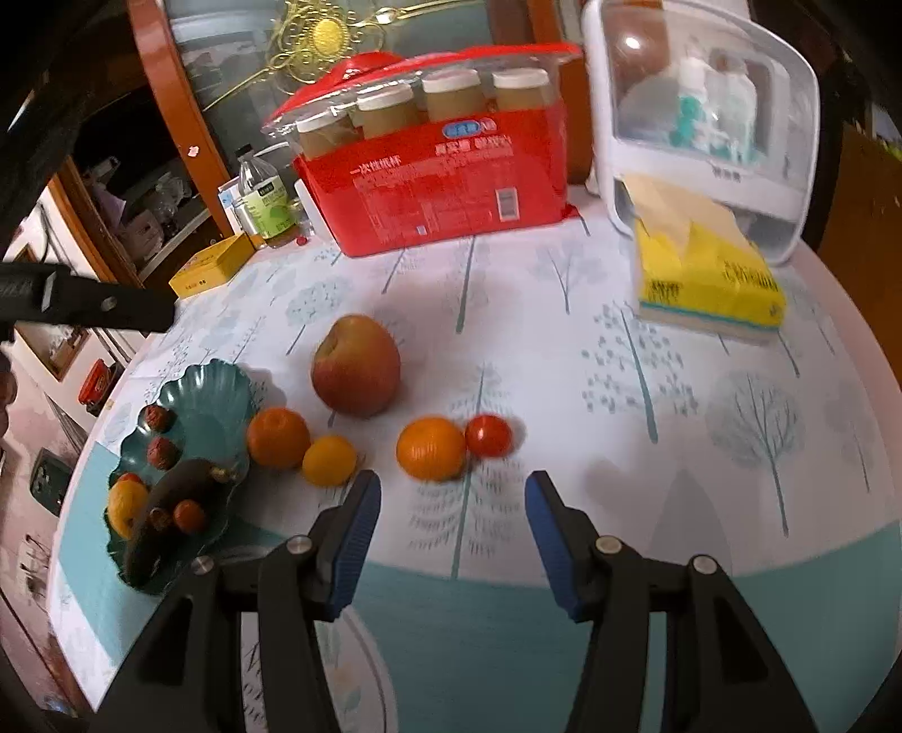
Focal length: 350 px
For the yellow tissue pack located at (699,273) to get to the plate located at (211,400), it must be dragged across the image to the left.
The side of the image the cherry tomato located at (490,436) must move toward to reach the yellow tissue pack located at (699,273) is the right.
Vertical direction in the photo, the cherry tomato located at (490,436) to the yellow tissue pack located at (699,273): up.
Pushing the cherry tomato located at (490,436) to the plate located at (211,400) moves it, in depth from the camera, farther
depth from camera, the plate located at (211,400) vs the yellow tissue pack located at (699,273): farther
